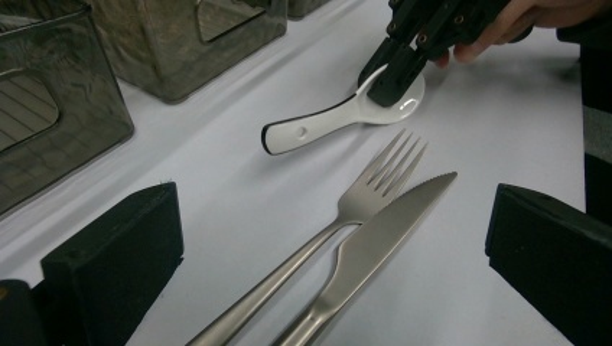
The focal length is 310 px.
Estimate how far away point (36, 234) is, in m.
0.151
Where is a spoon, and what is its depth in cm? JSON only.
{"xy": [289, 133], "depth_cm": 18.4}
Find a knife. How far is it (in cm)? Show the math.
Position in the image: (365, 248)
Opposite edges: (345, 240), (376, 268)
Apparent span = sqrt((376 - 345)^2 + (268 - 240)^2) = 42 px
Real span: about 2.0 cm
Depth = focal length * real span / apparent span = 310 * 2.0 / 42 = 14.8 cm
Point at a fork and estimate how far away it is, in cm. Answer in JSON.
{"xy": [374, 189], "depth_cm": 18.4}
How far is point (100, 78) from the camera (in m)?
0.162
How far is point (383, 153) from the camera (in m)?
0.206
